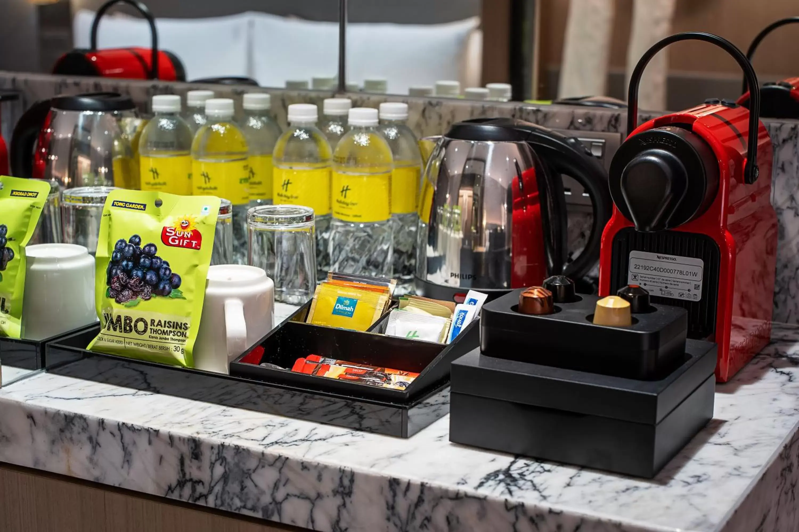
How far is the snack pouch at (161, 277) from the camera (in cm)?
140.7
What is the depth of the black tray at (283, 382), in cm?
134.6
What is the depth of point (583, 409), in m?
1.26
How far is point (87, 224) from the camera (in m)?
1.59
